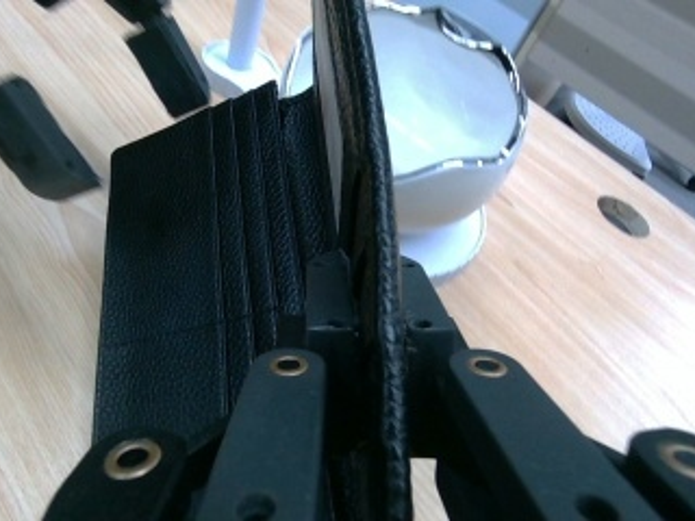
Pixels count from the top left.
Q1. Depth reading at point (613, 430)?
A1. 26.7 cm

Q2. How far does the camera sit from point (18, 150)?
A2. 15.2 cm

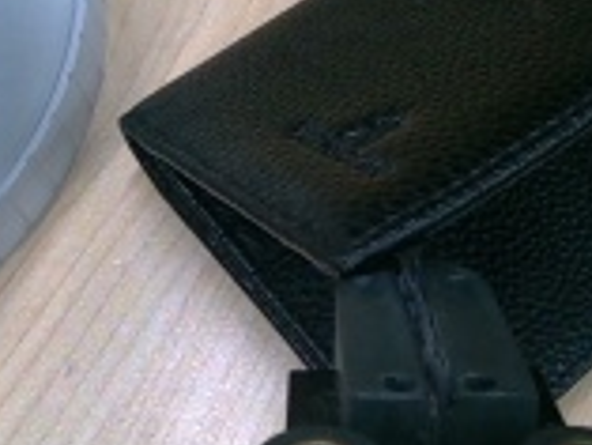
Q3. Depth reading at point (164, 167)?
A3. 16.2 cm

Q4. How far does the camera sit from point (405, 262)?
A4. 10.0 cm

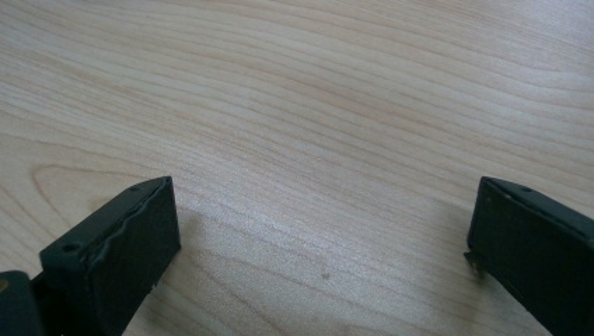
Q5. Depth reading at point (49, 77)?
A5. 12.7 cm

Q6. How far does the camera sit from point (573, 24)?
A6. 14.1 cm

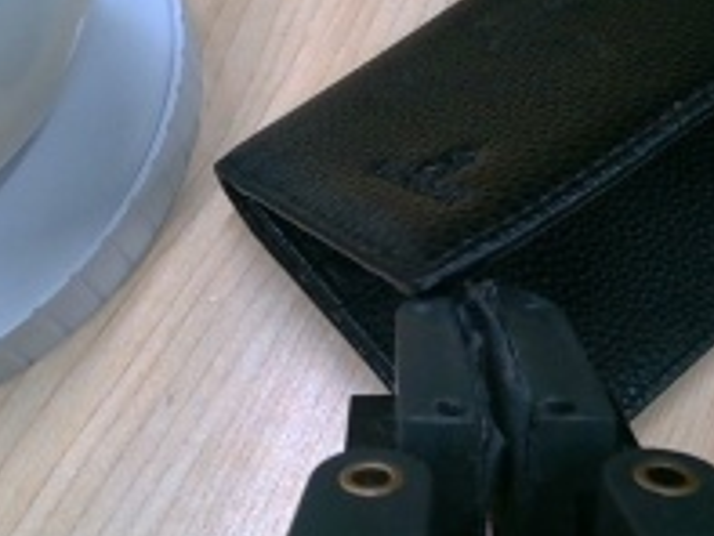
Q7. Depth reading at point (436, 153)?
A7. 13.3 cm

Q8. How far does the camera sit from point (41, 291)?
A8. 16.7 cm

